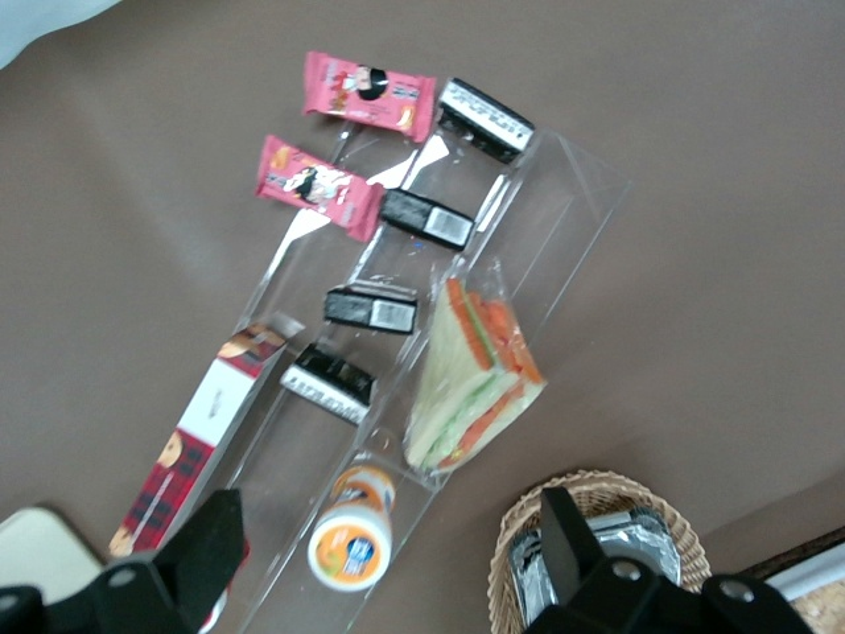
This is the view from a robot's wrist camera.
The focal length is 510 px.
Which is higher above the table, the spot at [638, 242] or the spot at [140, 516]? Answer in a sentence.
It's the spot at [140, 516].
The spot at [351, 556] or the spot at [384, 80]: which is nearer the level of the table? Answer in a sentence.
The spot at [384, 80] is lower.
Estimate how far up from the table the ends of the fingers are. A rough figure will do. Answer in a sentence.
The drop is 399 millimetres.
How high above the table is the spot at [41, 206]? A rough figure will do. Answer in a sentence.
It's 0 millimetres up.
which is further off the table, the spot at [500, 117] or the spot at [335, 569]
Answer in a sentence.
It's the spot at [335, 569].
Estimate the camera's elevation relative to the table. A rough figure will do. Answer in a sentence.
The camera is at 545 millimetres.
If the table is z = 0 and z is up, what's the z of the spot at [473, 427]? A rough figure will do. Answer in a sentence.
Its height is 214 millimetres.
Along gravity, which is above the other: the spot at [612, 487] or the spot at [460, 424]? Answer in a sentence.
It's the spot at [460, 424].
